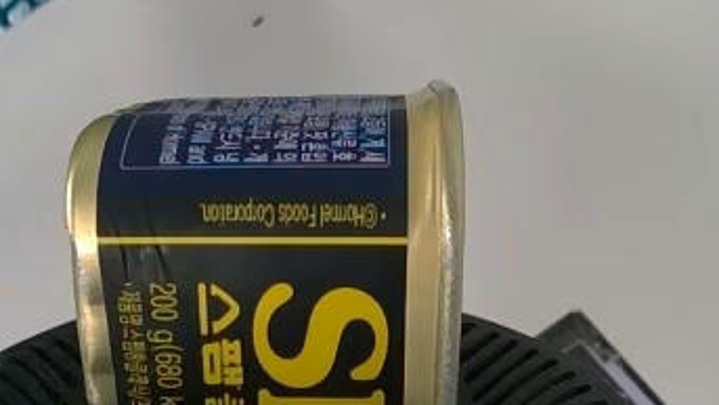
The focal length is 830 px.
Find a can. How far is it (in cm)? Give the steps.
Pixel: (269, 244)
Edges: (86, 387), (455, 387)
Span in the image = 455 - 86 = 369 px
Physical span ~ 4.5 cm
Distance = focal length * physical span / span in the image = 830 * 4.5 / 369 = 10.1 cm
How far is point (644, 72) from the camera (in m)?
0.34
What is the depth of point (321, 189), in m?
0.09
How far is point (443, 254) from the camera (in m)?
0.09
